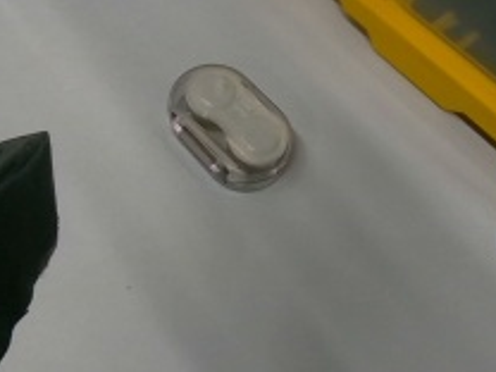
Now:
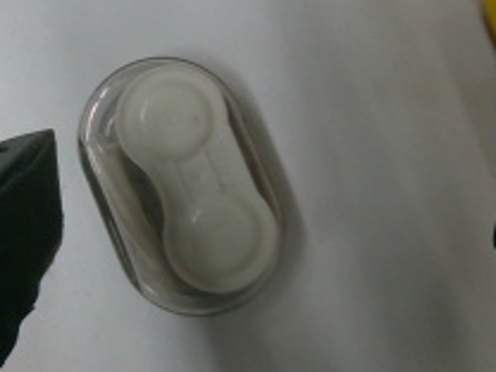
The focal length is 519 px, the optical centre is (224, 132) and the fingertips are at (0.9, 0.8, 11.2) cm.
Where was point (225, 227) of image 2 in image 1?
[259, 129]
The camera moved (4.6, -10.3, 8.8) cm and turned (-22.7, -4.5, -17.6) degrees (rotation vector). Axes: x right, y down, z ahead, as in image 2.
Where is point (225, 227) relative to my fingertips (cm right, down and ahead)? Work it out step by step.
Match in image 1: (259, 129)
Lens distortion: small
With the camera's turn undone = (259, 129) rotated by (22.7, 4.5, 17.6) degrees = (337, -67)
Parallax in y = -67 - 227 = -294 px
Pixels from centre = -67 - 132 = -199 px
Depth = (focal length · move down - pixels from centre · move ahead) / parallax = (519 · (-10.3) - (-199) · 8.8) / (-294) = (-5345.7 - (-1751.2)) / (-294) = -3594.5 / (-294) = 12.2 cm
Right of the camera = (x - centre x) · depth / focal length = (225 - 224) · 12.2 / 519 = 0.0 cm
Down from the camera = (y - centre y) · depth / focal length = (227 - 132) · 12.2 / 519 = 2.2 cm
Offset = (right, down, depth) - fingertips = (0.0, 2.2, 12.2) - (0.9, 0.8, 11.2) = (-0.9, 1.4, 1.0) cm
Between the fingers? maybe
